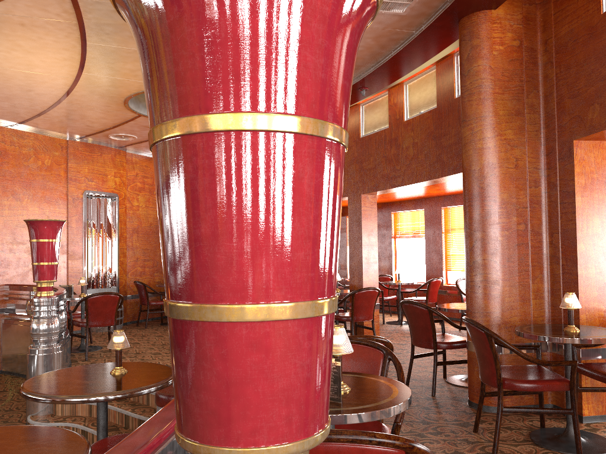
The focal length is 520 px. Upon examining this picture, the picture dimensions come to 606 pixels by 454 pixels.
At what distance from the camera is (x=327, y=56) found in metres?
0.66

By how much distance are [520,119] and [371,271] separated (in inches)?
140

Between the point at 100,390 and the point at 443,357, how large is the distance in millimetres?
3446

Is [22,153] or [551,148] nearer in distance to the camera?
[551,148]

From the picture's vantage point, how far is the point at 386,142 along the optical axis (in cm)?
675

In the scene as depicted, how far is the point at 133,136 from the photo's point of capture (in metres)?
8.55

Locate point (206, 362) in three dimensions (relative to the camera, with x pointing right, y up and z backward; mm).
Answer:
(-119, -157, -645)

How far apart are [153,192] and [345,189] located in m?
4.38

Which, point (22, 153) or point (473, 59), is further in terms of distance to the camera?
point (22, 153)

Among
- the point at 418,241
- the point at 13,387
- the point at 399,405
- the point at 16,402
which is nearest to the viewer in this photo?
the point at 399,405

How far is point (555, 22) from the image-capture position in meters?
4.03

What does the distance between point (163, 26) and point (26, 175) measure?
8321 millimetres

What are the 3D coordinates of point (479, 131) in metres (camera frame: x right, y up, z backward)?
(1.40, 0.81, -4.15)

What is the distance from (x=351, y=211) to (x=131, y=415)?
161 inches

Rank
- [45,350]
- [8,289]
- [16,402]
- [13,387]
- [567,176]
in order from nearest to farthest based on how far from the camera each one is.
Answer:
1. [567,176]
2. [45,350]
3. [16,402]
4. [13,387]
5. [8,289]

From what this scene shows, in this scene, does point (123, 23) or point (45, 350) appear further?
point (45, 350)

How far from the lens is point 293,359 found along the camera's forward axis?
2.13 feet

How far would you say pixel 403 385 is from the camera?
2104mm

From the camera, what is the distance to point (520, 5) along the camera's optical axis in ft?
13.7

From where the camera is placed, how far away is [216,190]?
63 centimetres

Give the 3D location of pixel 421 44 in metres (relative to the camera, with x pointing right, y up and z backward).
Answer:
(1.09, 1.74, -4.82)

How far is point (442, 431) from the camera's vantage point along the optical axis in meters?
3.65

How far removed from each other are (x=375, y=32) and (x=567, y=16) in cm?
154
